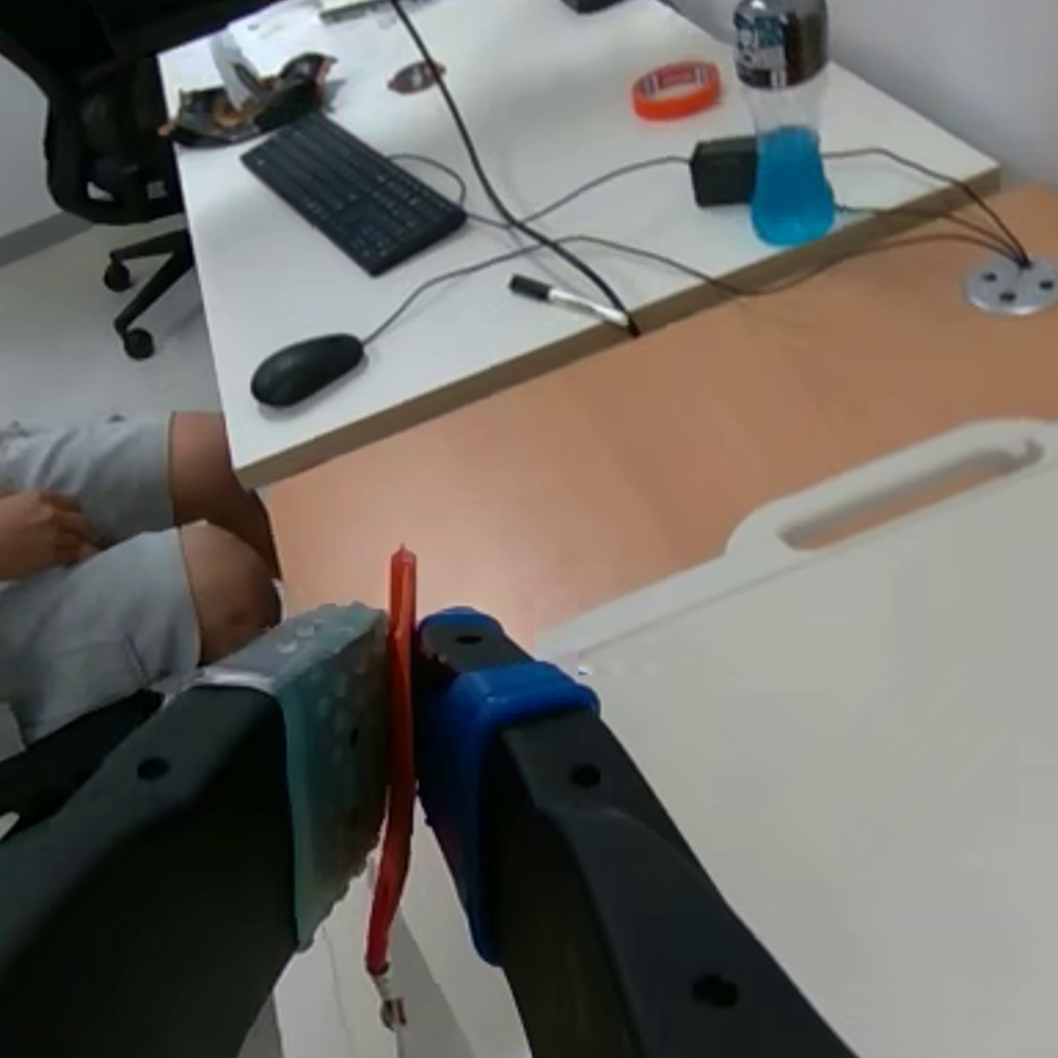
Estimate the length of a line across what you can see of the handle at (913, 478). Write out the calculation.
Physical size: about 13.2 cm
Edges: (728, 551), (1046, 427)
Apparent size = sqrt((1046 - 728)^2 + (551 - 427)^2) = 341 px
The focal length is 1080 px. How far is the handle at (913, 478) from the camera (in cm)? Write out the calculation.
Distance = focal length * physical size / apparent size = 1080 * 13.2 / 341 = 41.8 cm
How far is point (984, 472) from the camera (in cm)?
41.6
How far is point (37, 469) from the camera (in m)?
1.02
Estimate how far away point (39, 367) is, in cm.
252.6
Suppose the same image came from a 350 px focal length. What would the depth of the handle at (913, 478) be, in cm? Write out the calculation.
Distance = focal length * physical size / apparent size = 350 * 13.2 / 341 = 13.5 cm
